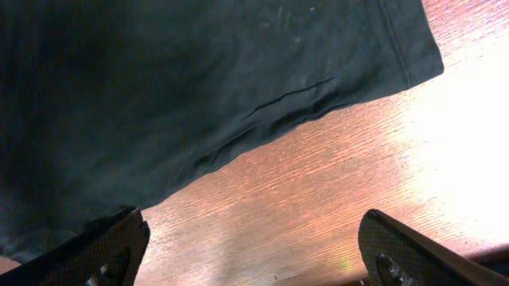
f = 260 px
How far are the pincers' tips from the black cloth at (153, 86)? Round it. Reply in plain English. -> The gap between the jaw tips and the black cloth at (153, 86) is about 18 cm.
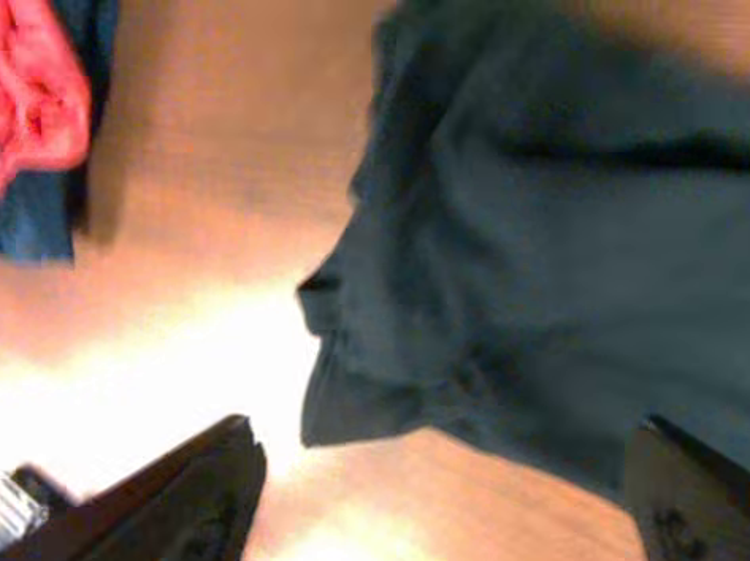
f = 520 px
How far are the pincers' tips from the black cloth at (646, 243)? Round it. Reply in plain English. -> The gap between the jaw tips and the black cloth at (646, 243) is about 12 cm.
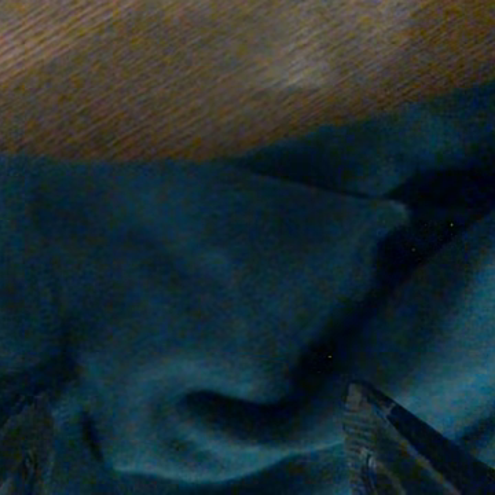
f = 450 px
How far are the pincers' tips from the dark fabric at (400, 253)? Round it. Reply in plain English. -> The gap between the jaw tips and the dark fabric at (400, 253) is about 7 cm.
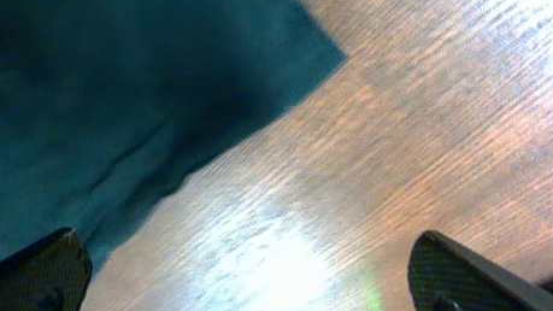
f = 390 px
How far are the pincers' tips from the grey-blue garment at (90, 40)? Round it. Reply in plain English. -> The gap between the jaw tips and the grey-blue garment at (90, 40) is about 10 cm.
